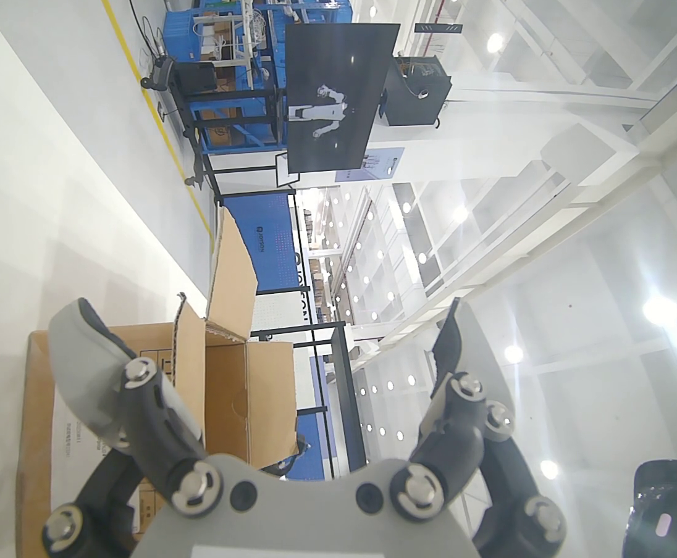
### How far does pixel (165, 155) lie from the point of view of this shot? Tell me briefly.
Seen from the camera, pixel (165, 155) lies at a depth of 2.220m.

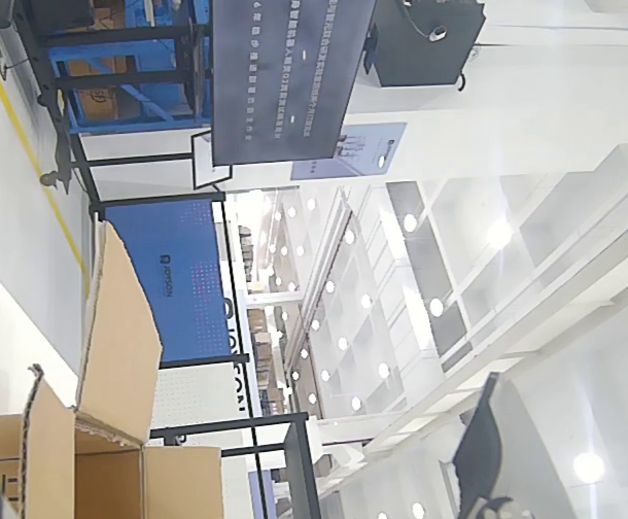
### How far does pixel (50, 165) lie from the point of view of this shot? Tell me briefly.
Seen from the camera, pixel (50, 165) lies at a depth of 2.879m.

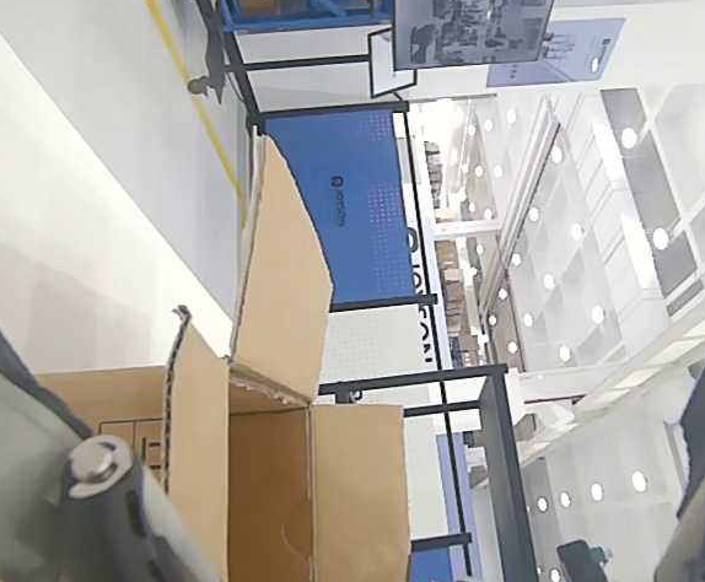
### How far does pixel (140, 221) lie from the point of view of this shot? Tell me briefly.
Seen from the camera, pixel (140, 221) lies at a depth of 0.604m.

